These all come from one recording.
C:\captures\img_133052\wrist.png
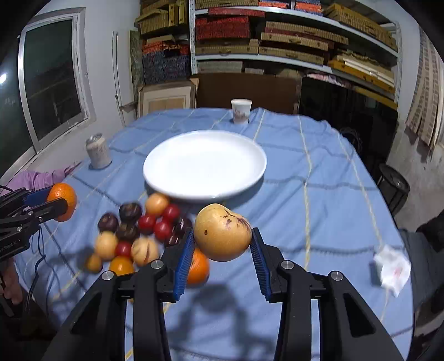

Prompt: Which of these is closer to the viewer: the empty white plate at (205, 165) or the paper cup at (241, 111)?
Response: The nearer to the camera, of the empty white plate at (205, 165) and the paper cup at (241, 111), is the empty white plate.

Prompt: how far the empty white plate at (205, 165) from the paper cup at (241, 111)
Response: Taking depth into account, the empty white plate at (205, 165) and the paper cup at (241, 111) are 29.3 cm apart.

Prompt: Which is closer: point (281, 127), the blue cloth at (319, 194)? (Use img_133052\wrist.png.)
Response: Of the blue cloth at (319, 194) and point (281, 127), the one nearer the lens is the blue cloth at (319, 194).

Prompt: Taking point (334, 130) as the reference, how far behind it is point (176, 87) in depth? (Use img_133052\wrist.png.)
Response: Along the viewing axis, point (176, 87) lies beyond point (334, 130) by 74.0 cm.

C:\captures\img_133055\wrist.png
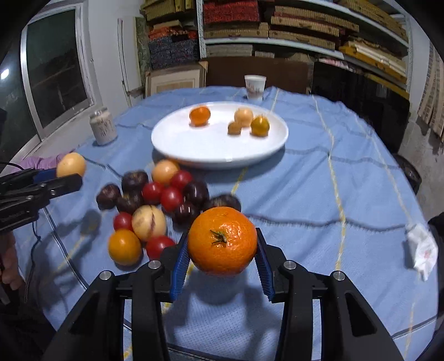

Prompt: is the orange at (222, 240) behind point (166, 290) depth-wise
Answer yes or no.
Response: yes

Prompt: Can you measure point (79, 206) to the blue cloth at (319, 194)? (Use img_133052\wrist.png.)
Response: The direct distance between point (79, 206) and the blue cloth at (319, 194) works out to 51.7 cm.

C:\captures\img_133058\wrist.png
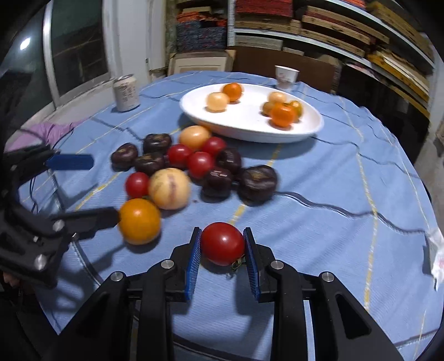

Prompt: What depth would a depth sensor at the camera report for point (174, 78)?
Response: The distance between the camera and point (174, 78) comes out to 55.6 cm.

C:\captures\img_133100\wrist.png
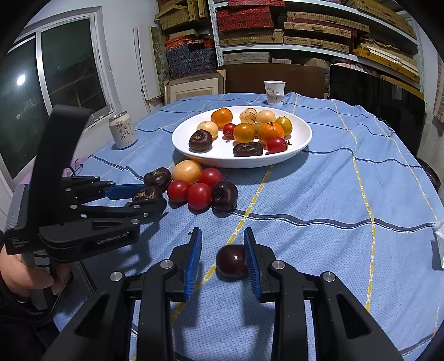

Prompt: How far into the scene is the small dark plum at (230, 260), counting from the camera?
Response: The small dark plum at (230, 260) lies at roughly 11.7 cm from the camera.

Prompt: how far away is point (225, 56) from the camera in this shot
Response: Judging by eye, point (225, 56) is 116.2 cm from the camera.

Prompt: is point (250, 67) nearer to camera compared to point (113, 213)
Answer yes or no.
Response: no

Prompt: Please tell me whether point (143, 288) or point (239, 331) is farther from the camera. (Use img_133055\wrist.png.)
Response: Depth comparison of point (143, 288) and point (239, 331): the farther is point (239, 331).

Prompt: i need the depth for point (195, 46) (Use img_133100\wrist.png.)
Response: The distance from the camera to point (195, 46) is 127.5 cm.

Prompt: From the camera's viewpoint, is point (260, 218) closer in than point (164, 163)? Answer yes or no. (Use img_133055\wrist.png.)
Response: yes

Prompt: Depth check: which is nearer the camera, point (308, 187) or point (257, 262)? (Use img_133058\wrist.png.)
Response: Looking at point (308, 187) and point (257, 262), the camera sits closer to point (257, 262).

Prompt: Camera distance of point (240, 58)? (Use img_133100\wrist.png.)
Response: Point (240, 58) appears at a camera distance of 113.5 cm.

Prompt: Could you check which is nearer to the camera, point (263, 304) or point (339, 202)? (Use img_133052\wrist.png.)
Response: Of the two, point (263, 304) and point (339, 202), the one nearest the camera is point (263, 304).

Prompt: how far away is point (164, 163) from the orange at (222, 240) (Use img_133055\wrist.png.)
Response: The orange at (222, 240) and point (164, 163) are 17.8 cm apart.

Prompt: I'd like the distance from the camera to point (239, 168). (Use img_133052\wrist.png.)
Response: The distance between the lens and point (239, 168) is 35.9 cm.

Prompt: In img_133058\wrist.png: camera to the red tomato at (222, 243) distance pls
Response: The estimated depth of the red tomato at (222, 243) from the camera is 10.2 cm.

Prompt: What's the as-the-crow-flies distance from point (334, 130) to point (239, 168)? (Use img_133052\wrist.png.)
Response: The vector from point (334, 130) to point (239, 168) has a length of 48.9 cm.

